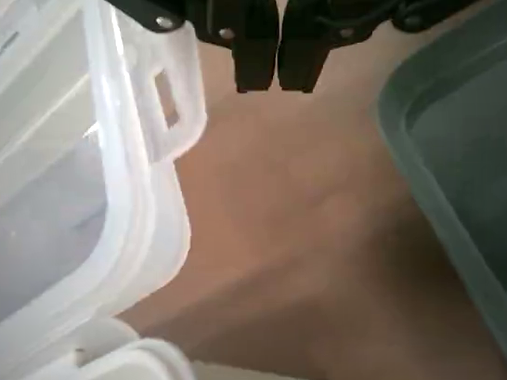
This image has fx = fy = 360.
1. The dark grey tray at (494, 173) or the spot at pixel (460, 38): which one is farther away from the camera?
The spot at pixel (460, 38)
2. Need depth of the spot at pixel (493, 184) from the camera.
Approx. 5.7 inches
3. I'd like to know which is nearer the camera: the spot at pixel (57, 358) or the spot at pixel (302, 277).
The spot at pixel (57, 358)
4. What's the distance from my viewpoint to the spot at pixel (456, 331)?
Approx. 5.4 inches
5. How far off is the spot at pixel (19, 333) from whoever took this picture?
Approx. 3.8 inches
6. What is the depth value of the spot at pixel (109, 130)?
Approx. 3.8 inches
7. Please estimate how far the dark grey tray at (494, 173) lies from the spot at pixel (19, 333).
Approx. 6.9 inches
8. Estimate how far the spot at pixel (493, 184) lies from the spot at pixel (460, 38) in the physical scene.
Approx. 3.0 inches
